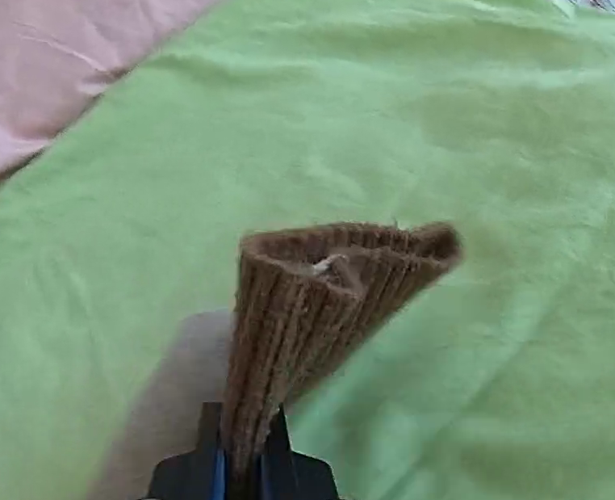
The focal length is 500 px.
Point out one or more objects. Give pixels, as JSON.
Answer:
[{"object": "green sheet", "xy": [564, 240]}]

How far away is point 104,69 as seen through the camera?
37.9 cm

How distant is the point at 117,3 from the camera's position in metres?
0.382

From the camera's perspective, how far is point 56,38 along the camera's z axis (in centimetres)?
36.5

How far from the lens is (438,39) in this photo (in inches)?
10.13
